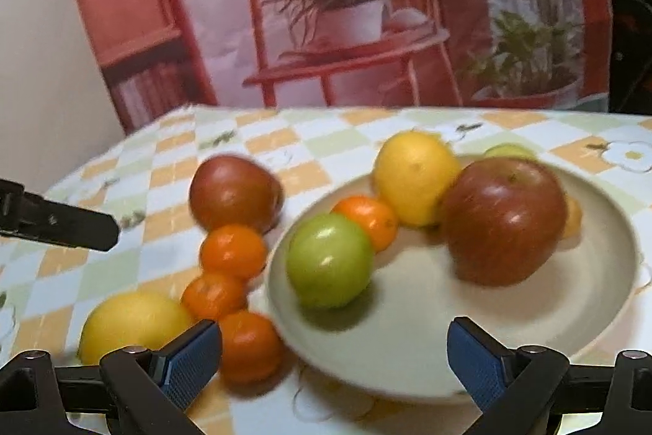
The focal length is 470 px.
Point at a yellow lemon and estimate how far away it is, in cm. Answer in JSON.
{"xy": [414, 177], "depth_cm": 25.6}
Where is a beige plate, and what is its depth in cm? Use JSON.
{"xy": [572, 329], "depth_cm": 18.8}
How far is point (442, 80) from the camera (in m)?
1.009
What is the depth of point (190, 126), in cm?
60.7
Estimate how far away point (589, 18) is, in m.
0.989
